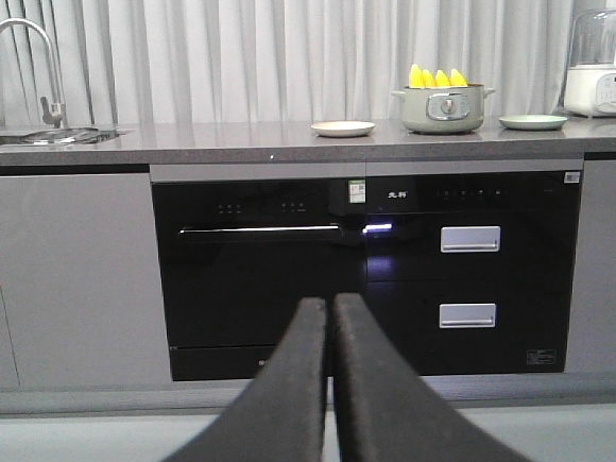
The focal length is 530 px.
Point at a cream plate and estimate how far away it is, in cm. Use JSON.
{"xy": [343, 129], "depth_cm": 163.1}
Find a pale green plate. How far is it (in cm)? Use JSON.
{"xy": [532, 122], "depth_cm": 153.1}
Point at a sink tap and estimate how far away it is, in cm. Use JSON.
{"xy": [56, 108], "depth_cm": 180.3}
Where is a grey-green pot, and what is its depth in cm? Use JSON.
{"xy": [443, 109], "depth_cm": 147.1}
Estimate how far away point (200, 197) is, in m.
1.426
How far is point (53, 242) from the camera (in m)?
1.452
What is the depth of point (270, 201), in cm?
144.3
